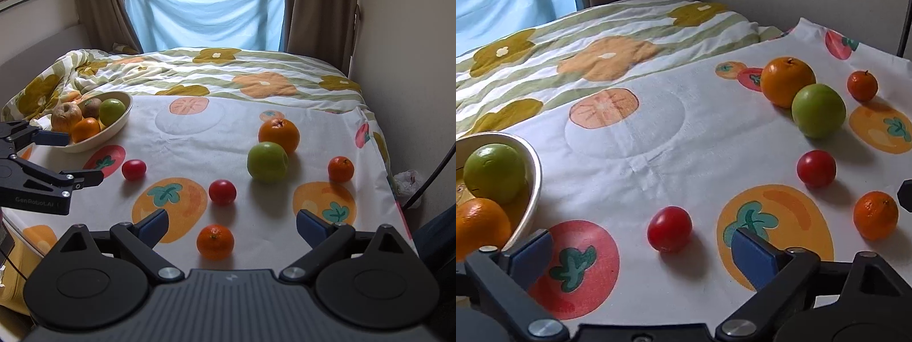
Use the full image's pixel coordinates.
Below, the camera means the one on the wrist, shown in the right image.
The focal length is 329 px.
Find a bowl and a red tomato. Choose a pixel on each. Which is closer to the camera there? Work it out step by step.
Bowl: at (531, 180), depth ≈ 26.8 cm
Red tomato: at (669, 229), depth ≈ 21.8 cm
Comparison: 21.8 < 26.8
Closer to the camera: red tomato
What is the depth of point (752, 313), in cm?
6.6
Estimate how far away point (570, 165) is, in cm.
31.3
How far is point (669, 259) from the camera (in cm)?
22.2
